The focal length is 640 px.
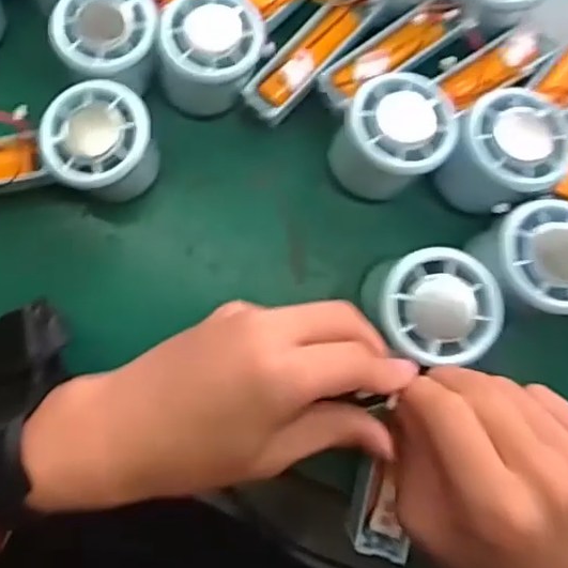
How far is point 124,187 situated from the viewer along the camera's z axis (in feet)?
1.180

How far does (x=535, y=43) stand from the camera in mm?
381

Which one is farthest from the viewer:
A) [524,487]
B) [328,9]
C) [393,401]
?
[328,9]

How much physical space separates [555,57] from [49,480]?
1.164 ft

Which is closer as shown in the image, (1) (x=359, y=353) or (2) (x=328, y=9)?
(1) (x=359, y=353)

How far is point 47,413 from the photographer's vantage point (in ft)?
0.964

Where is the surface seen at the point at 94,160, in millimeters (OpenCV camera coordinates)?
(-99, -64, 317)

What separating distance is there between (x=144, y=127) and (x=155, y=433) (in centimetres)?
14.9

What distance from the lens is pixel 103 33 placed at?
1.060ft

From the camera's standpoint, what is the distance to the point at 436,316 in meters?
0.344

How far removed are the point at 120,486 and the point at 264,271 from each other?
148mm

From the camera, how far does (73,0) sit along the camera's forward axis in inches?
12.62

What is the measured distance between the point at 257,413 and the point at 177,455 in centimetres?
3.9

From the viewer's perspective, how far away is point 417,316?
0.349 metres

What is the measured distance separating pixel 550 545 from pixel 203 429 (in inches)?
5.49

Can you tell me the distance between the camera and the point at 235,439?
27.0 centimetres

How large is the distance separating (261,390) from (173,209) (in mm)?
157

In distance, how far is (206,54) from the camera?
0.327 metres

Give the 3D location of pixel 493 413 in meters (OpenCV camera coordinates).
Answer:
(0.085, 0.051, 0.292)

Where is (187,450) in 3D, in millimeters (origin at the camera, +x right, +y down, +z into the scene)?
(-41, 66, 272)

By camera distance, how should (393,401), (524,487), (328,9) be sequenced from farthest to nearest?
(328,9)
(393,401)
(524,487)
